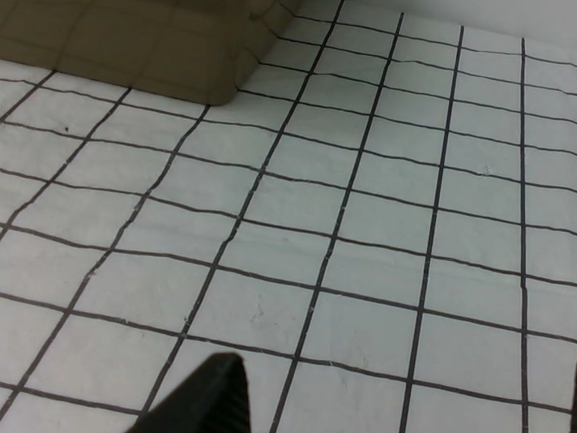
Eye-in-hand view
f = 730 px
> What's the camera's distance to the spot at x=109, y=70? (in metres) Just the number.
0.457
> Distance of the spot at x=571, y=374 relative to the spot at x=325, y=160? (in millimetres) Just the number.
183
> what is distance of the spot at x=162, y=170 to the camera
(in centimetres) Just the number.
40.4
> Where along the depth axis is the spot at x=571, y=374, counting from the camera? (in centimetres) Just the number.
30.8
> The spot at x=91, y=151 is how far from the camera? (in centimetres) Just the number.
41.3
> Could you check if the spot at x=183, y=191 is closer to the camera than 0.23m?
Nope.
